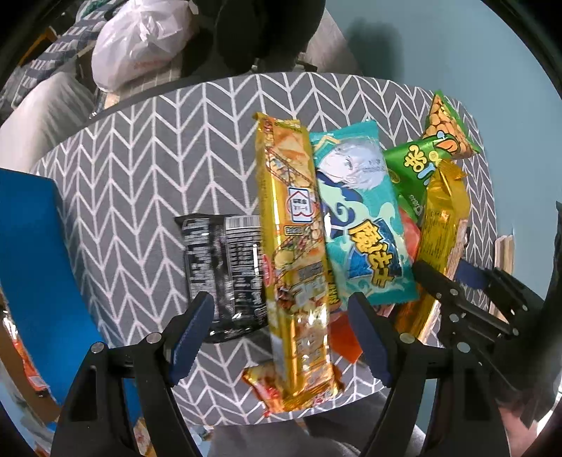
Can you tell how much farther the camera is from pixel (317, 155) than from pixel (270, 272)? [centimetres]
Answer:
3.6 cm
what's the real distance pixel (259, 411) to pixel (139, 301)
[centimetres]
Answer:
18.1 cm
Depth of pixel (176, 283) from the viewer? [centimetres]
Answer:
17.4 cm
